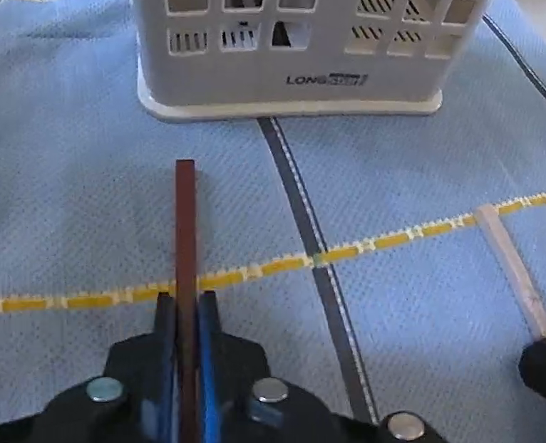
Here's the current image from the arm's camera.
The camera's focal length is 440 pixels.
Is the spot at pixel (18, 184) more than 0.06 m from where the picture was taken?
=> Yes.
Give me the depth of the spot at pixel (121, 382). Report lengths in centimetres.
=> 8.3
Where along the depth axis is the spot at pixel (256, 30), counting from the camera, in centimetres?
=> 13.5
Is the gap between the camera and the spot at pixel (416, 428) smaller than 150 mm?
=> Yes.
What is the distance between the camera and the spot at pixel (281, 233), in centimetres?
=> 14.4
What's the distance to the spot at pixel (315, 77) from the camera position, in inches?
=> 6.2
